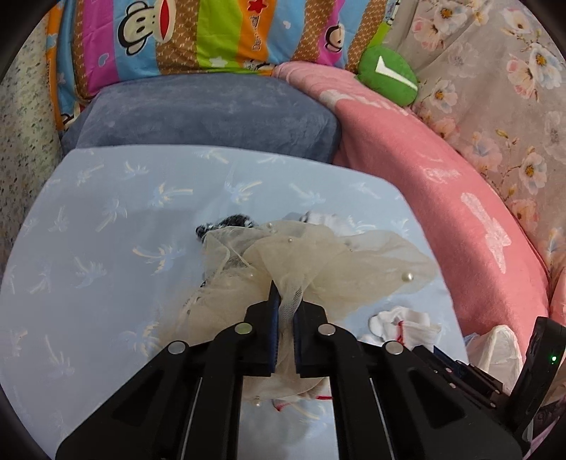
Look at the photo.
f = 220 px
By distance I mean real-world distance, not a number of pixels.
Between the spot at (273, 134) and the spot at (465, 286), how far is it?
57.6 centimetres
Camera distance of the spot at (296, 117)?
52.3 centimetres
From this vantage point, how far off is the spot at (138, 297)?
15.7 centimetres
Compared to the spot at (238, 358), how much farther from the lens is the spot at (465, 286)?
28.0 centimetres
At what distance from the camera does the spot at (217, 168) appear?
28.2 centimetres
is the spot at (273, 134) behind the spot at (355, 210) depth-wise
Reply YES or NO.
YES
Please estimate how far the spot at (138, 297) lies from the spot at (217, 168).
19.7 centimetres
